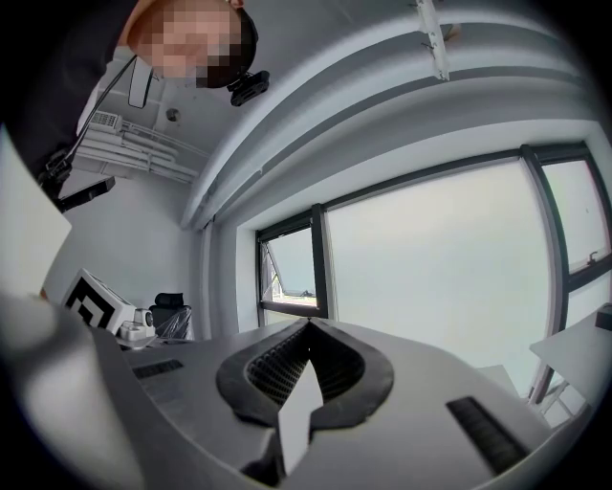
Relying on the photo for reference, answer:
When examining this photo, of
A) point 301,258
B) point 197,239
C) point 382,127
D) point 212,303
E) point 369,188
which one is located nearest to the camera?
point 382,127

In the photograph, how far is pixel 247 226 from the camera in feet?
4.912

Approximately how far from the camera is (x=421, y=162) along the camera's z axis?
635 millimetres

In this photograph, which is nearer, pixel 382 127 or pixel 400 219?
pixel 382 127

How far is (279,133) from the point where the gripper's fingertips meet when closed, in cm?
88.5

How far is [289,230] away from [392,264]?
3.025ft

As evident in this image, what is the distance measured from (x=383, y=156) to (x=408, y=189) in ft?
1.140

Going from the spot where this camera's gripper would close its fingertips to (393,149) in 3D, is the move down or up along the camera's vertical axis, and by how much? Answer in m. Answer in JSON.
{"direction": "up", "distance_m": 0.522}

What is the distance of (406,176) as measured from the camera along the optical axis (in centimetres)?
76.0

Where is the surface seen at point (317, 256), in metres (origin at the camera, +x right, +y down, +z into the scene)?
(0.071, 0.081, 1.101)

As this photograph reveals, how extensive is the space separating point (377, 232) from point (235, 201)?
1360 mm

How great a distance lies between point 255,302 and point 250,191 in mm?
1171

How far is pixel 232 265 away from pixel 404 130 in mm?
1786

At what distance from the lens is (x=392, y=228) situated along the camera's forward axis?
0.869m

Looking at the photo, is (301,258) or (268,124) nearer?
(268,124)

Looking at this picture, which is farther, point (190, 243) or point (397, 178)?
point (190, 243)

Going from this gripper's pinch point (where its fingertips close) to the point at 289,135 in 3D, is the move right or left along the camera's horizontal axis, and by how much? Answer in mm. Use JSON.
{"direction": "left", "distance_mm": 100}

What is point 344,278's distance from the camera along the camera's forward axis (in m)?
1.046

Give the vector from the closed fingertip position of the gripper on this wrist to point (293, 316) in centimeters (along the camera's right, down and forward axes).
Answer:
(-13.9, 61.2, 116.9)

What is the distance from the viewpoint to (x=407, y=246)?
0.801 meters

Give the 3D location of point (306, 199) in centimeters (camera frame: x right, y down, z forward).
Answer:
(-1.6, -34.4, 105.4)

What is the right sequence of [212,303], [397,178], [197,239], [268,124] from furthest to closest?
[197,239], [212,303], [397,178], [268,124]

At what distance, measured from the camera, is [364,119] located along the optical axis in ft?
2.052

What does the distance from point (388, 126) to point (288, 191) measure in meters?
0.752

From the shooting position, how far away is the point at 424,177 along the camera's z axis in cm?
71.1

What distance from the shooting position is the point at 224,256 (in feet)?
5.415

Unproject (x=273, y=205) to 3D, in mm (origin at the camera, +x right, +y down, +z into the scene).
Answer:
(-273, -316, 1099)
